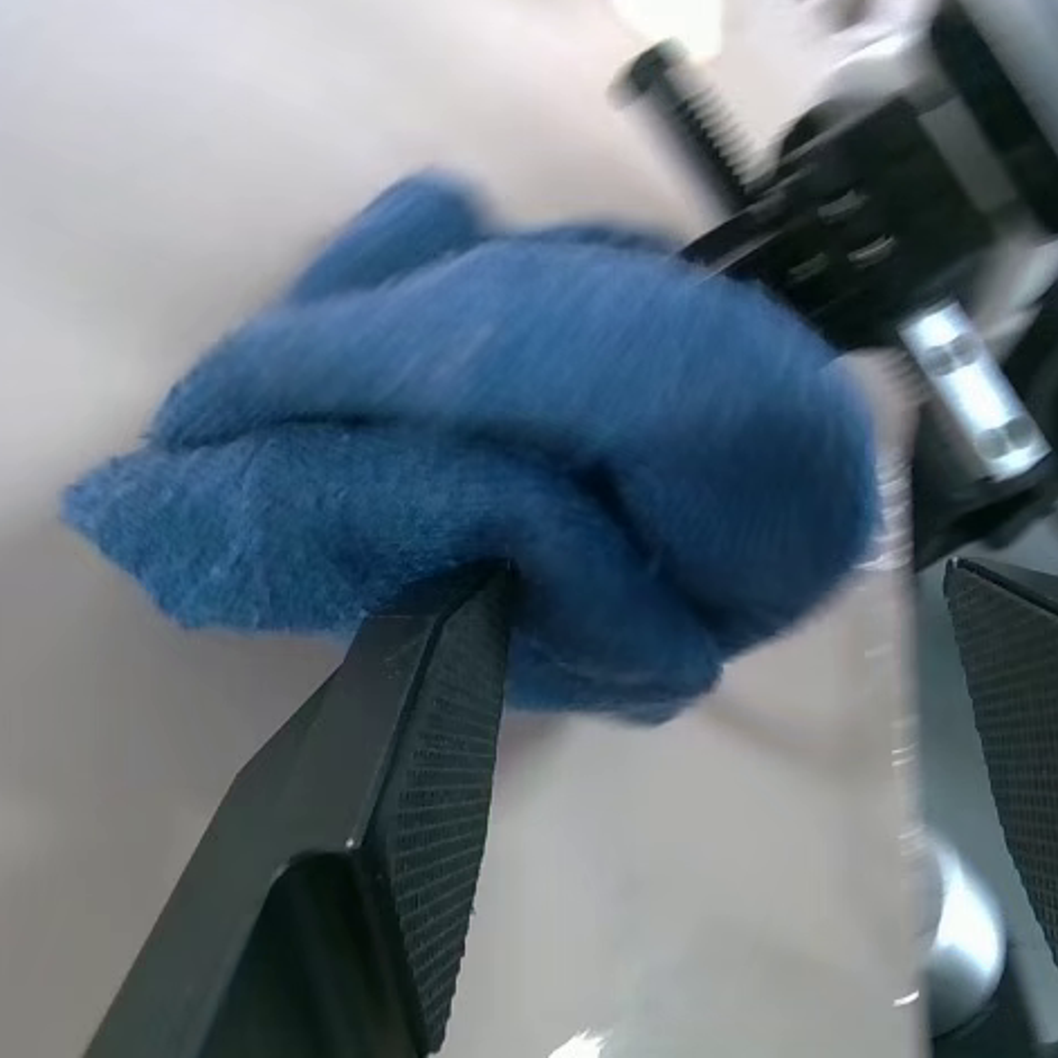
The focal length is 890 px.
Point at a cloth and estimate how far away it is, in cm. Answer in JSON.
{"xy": [591, 412], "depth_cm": 9.4}
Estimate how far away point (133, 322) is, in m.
0.139
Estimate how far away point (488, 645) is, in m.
0.096
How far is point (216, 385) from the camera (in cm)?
10.7
